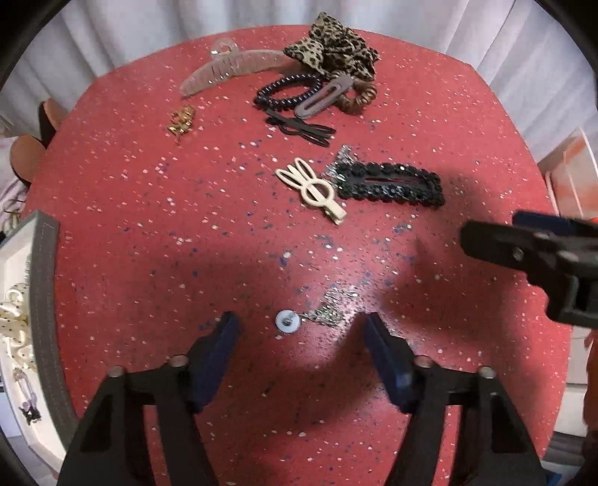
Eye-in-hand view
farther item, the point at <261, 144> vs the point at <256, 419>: The point at <261, 144>
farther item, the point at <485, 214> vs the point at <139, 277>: The point at <485, 214>
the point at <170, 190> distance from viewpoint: 144 mm
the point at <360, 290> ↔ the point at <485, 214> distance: 136 mm
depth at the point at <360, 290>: 131 mm
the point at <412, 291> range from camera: 131 mm
